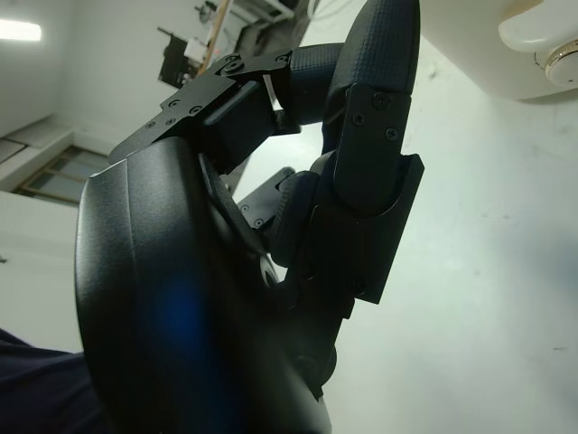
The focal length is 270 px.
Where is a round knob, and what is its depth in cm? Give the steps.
Pixel: (563, 62)
Endpoints: (561, 46), (561, 86)
Apparent span = 86 - 46 = 40 px
Real span ~ 1.6 cm
Distance from the camera = focal length * real span / apparent span = 270 * 1.6 / 40 = 10.8 cm
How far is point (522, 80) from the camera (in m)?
0.129
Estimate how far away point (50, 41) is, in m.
2.689
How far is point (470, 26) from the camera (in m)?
0.111
